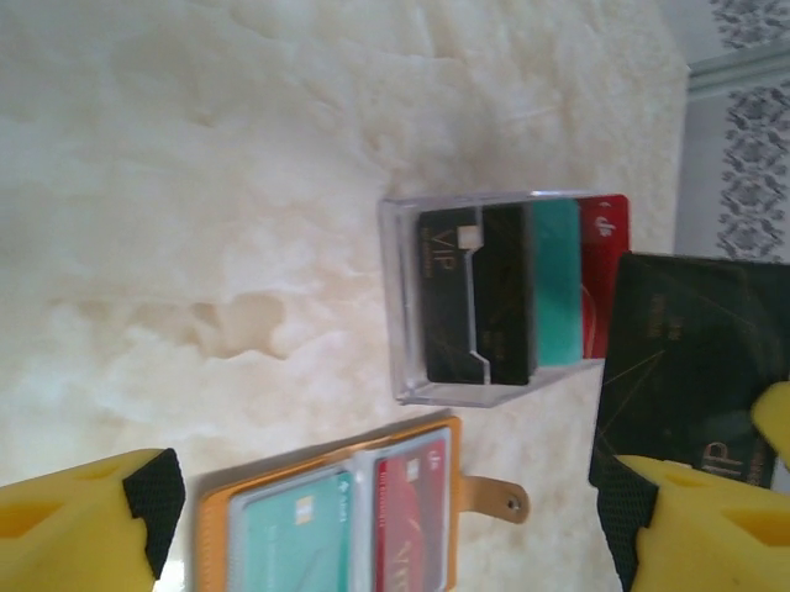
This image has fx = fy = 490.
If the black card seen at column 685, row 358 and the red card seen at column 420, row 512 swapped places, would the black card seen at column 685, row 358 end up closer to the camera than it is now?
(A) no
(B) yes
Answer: (A)
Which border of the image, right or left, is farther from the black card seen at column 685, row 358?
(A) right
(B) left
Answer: (B)
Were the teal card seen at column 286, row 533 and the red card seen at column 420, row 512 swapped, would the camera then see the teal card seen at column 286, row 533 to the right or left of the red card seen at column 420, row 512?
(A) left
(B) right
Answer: (B)
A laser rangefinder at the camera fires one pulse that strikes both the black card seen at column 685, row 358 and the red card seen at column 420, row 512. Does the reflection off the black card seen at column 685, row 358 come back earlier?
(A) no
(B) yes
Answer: (B)
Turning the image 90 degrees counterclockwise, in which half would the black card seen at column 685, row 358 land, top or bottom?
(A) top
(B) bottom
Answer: (A)
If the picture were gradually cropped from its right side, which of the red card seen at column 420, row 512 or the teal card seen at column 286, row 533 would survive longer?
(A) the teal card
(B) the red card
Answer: (A)
